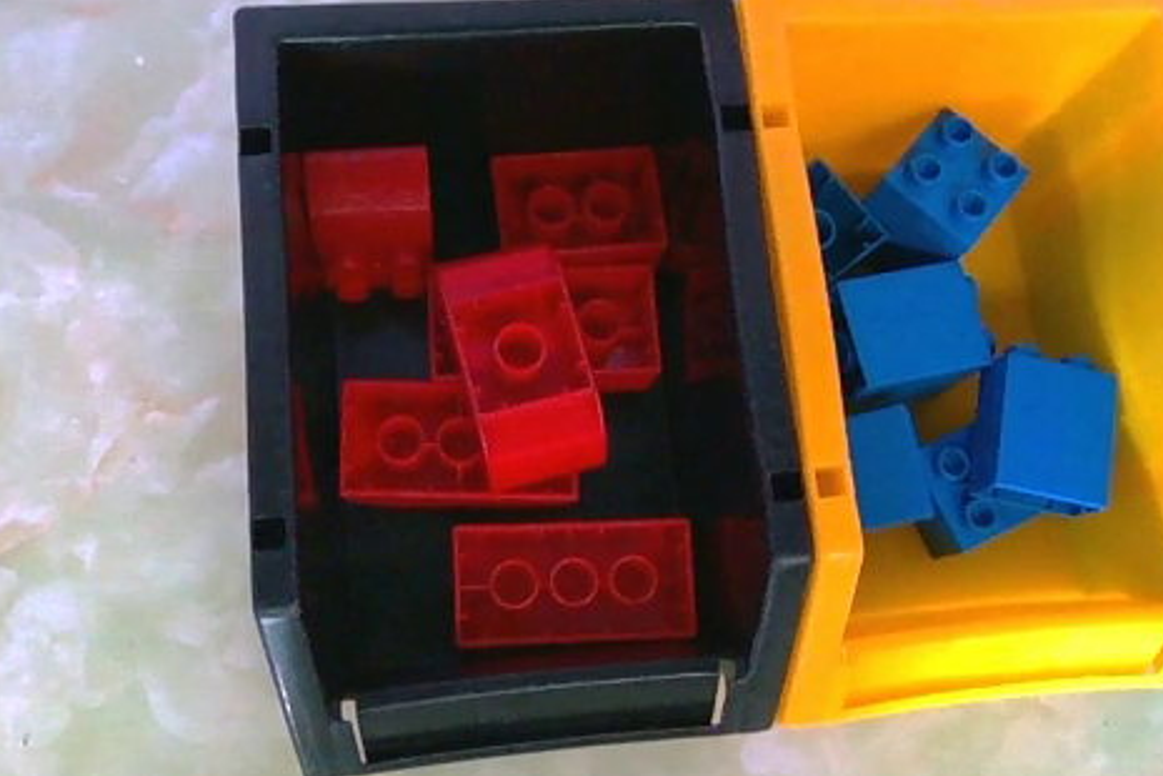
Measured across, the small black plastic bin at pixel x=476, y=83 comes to 12 cm.
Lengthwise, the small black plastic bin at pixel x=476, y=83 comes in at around 18 cm.
